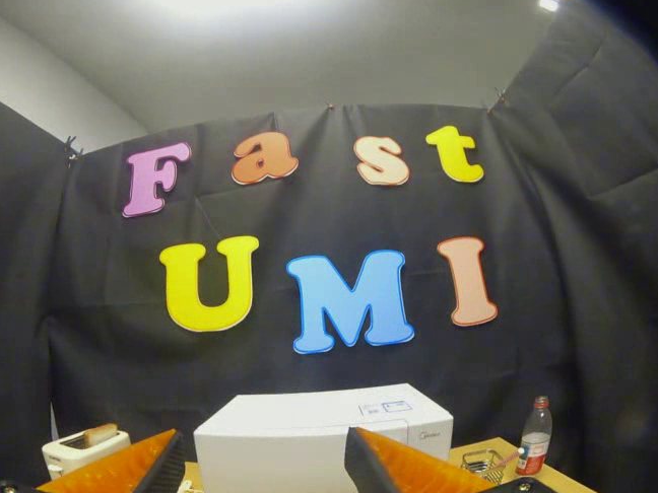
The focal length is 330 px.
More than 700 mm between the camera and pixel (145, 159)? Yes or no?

yes

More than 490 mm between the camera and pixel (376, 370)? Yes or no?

yes

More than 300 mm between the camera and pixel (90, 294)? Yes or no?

yes

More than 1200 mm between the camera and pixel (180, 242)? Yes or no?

no

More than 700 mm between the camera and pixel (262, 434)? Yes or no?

no

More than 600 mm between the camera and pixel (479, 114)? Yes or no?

yes

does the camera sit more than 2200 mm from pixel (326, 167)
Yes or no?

no

